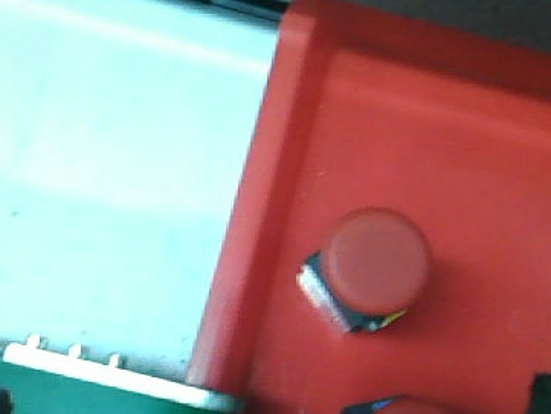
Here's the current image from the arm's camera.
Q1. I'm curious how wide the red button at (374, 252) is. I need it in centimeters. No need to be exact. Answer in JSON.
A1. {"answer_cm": 4}

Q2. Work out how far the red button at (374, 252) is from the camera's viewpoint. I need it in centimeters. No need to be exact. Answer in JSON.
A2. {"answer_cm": 25}

